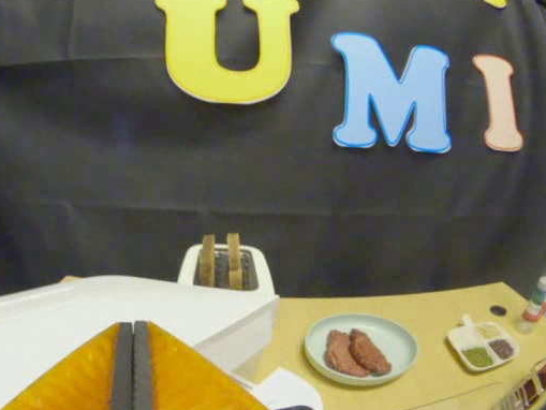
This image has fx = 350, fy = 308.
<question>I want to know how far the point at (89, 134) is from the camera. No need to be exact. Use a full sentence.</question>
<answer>Measured from the camera, the point at (89, 134) is 70 centimetres away.</answer>
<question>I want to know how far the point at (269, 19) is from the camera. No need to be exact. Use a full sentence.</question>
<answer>Measured from the camera, the point at (269, 19) is 71 centimetres away.</answer>
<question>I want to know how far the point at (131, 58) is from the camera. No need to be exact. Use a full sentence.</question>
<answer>Measured from the camera, the point at (131, 58) is 68 centimetres away.</answer>
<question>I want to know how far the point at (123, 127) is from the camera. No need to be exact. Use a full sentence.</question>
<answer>Measured from the camera, the point at (123, 127) is 71 centimetres away.</answer>
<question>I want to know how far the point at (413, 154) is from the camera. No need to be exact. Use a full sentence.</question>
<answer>Measured from the camera, the point at (413, 154) is 83 centimetres away.</answer>
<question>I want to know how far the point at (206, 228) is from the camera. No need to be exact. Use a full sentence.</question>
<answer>Measured from the camera, the point at (206, 228) is 79 centimetres away.</answer>
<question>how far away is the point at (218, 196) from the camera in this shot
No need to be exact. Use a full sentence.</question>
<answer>The range from the camera to the point at (218, 196) is 78 centimetres.</answer>
